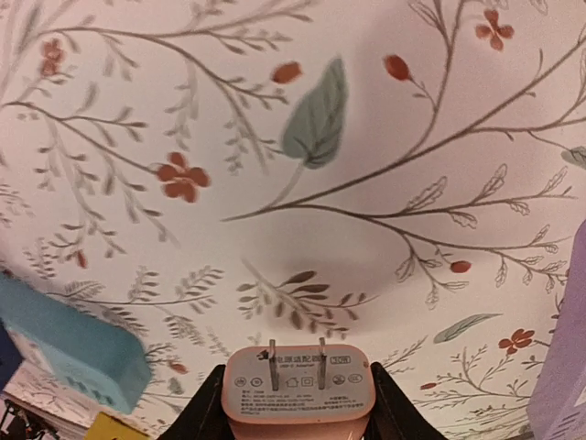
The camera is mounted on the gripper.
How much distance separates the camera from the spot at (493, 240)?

Estimated at 9.5 cm.

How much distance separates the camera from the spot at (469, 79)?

Estimated at 7.3 cm.

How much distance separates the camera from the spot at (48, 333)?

Estimated at 12.9 cm.

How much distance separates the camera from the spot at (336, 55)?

Estimated at 7.7 cm.

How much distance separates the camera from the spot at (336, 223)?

Estimated at 10.0 cm.

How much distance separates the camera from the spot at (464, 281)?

Estimated at 10.4 cm.

